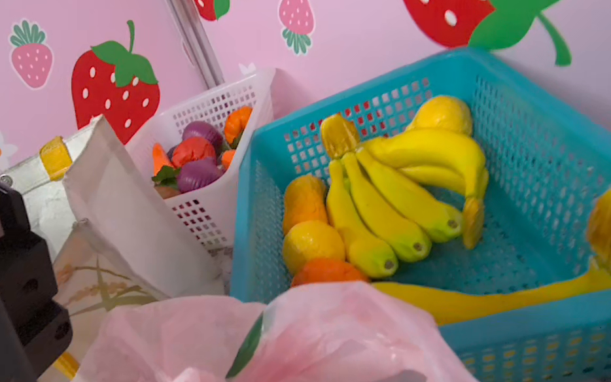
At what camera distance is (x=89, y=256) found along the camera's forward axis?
0.28 meters

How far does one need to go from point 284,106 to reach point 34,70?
0.42 metres

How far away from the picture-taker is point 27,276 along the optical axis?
5.38 inches

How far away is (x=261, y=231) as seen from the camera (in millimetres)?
419

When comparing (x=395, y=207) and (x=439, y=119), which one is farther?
(x=439, y=119)

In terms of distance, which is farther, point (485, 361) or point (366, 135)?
point (366, 135)

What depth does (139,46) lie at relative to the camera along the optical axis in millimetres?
752

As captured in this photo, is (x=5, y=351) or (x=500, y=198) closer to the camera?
(x=5, y=351)

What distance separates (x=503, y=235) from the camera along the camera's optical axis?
44.8 cm

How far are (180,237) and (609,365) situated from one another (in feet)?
1.09

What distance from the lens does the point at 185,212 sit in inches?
19.32

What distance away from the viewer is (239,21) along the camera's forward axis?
28.95 inches

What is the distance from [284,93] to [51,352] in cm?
65.0

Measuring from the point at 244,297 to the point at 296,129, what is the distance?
274mm

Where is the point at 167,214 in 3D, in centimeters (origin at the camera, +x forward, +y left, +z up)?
(43.1, 14.2, -2.3)

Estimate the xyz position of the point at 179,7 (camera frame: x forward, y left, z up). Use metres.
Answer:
(0.777, 0.231, 0.313)

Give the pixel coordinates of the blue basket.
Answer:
(551,338)

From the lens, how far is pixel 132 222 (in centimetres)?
38.0
